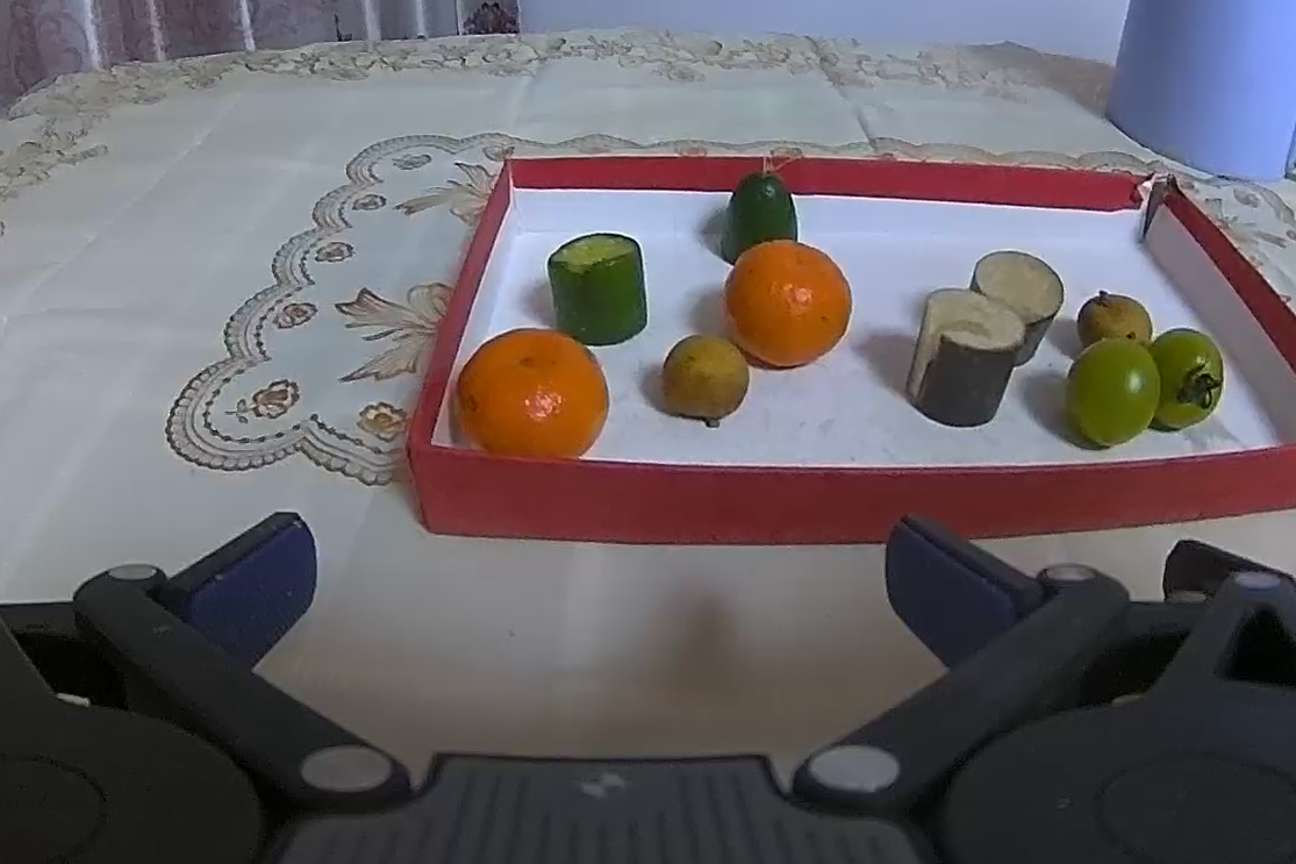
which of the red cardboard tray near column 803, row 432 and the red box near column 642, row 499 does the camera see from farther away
red cardboard tray
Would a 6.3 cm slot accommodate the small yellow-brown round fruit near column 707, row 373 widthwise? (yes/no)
yes
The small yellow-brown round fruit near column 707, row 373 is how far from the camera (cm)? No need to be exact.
26
